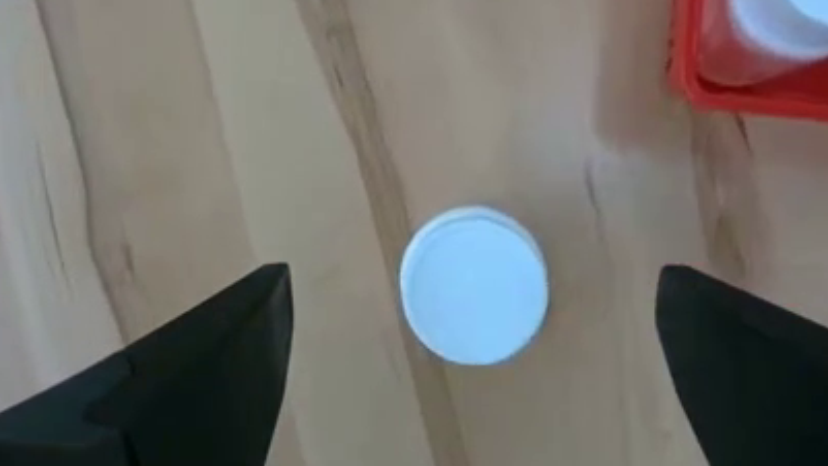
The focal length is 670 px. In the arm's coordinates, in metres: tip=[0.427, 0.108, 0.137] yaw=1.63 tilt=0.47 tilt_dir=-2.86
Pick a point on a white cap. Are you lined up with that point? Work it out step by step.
White cap: at (471, 289)
Where the gripper would land: (484, 281)
Offset right in the image ~ -0.003 m
Offset up in the image ~ -0.002 m
Image right, in the arm's axes = (cos(yaw), sin(yaw)) = (cos(1.63), sin(1.63)) = (-0.059, 0.998)
Image up, in the arm's axes = (-sin(yaw), cos(yaw)) = (-0.998, -0.059)
Move = offset right * image right + offset up * image up = -0.003 * (-0.059, 0.998) + (-0.002) * (-0.998, -0.059) = (0.002, -0.003) m
New position = tip + move = (0.427, 0.108) + (0.002, -0.003) = (0.429, 0.105) m
Distance to move = sqrt(0.002**2 + (-0.003)**2) = 0.004 m
Lined up (within 0.02 m)? 0.004 < 0.02, so yes
